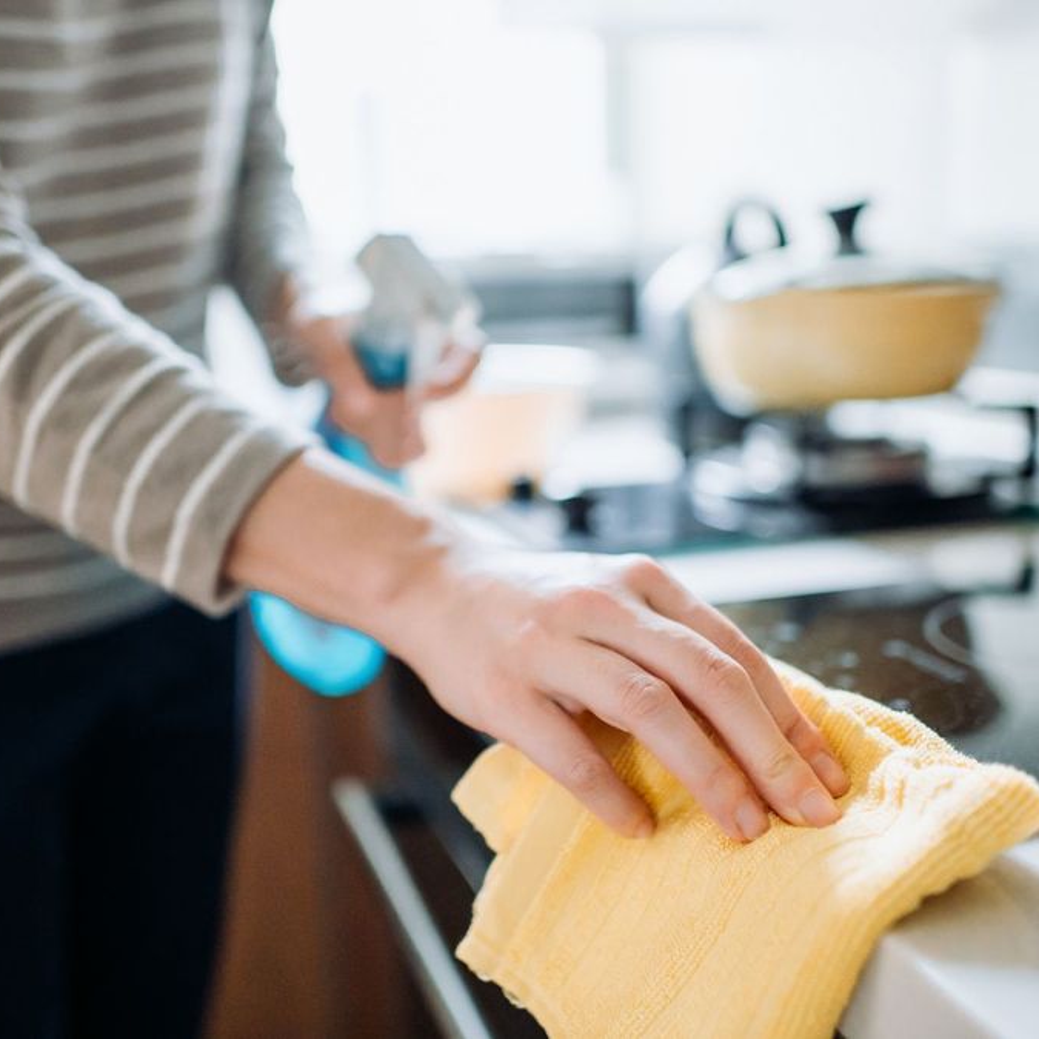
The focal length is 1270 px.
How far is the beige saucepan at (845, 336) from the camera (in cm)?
82.1
